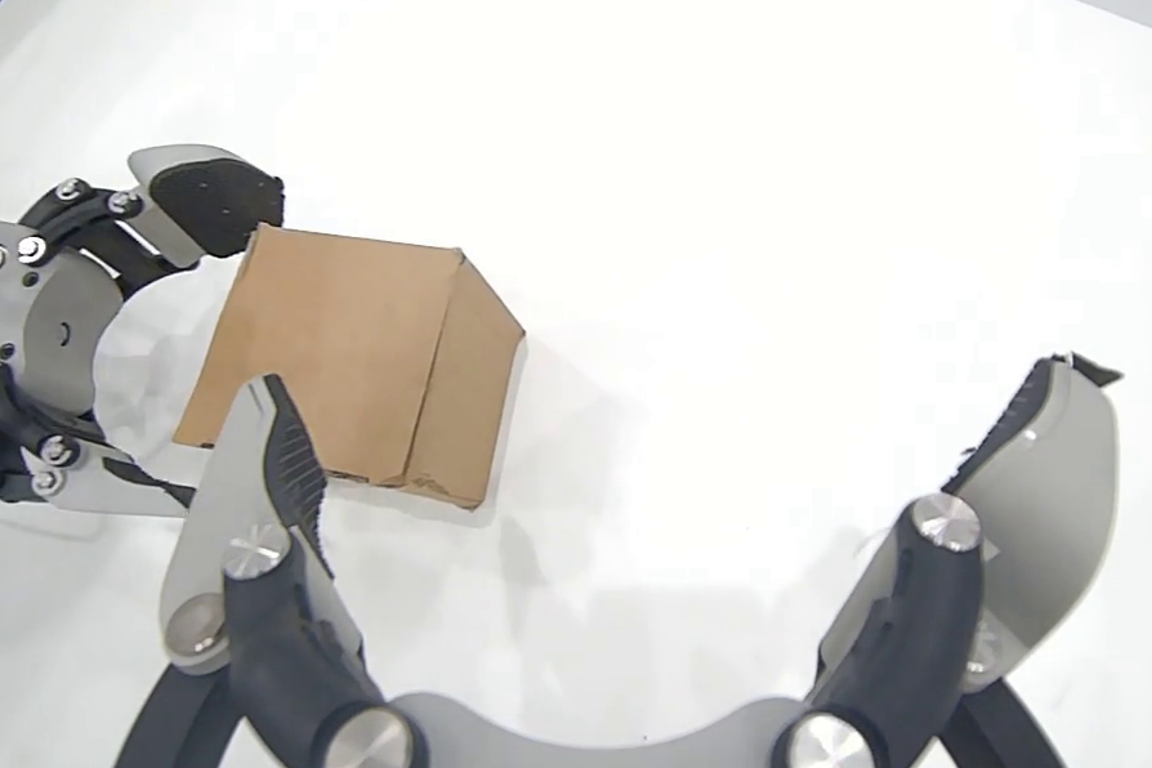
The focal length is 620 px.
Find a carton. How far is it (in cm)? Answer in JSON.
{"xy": [365, 364], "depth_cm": 19.8}
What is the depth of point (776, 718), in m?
0.060
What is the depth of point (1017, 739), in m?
0.074
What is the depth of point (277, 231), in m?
0.217
